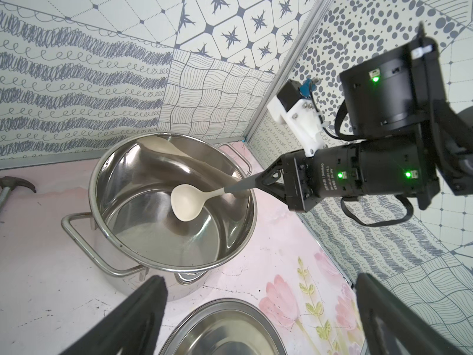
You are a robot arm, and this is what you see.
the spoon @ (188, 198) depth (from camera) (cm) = 44.9
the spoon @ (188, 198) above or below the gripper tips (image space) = above
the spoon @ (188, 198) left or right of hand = left
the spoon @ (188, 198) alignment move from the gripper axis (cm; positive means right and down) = (-16.3, 16.4)
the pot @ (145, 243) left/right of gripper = left
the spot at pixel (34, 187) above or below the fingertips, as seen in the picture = above
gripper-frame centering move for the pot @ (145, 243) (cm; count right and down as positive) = (-23.6, 21.6)
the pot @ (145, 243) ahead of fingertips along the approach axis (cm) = 23.9
